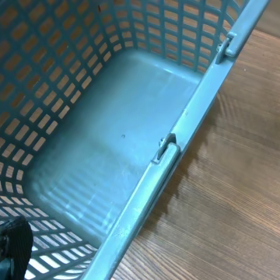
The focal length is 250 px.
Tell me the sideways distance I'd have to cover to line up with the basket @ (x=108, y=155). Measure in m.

left by 0.099

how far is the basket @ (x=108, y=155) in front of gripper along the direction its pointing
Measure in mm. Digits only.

323

